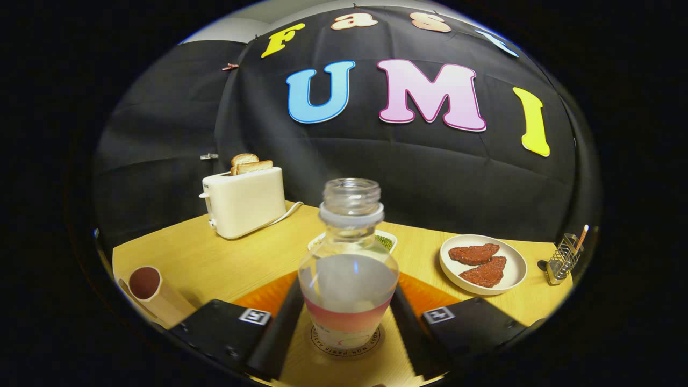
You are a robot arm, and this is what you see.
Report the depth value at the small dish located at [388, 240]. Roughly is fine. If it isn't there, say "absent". Looking through the camera, the small dish located at [388, 240] is about 36 cm away.
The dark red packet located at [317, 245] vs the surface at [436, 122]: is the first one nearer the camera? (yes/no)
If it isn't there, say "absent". absent
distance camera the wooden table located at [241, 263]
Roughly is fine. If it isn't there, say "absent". The distance from the camera to the wooden table located at [241, 263] is 27 cm.
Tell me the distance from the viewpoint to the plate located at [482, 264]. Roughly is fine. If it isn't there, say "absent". The camera's distance to the plate located at [482, 264] comes out to 24 cm.
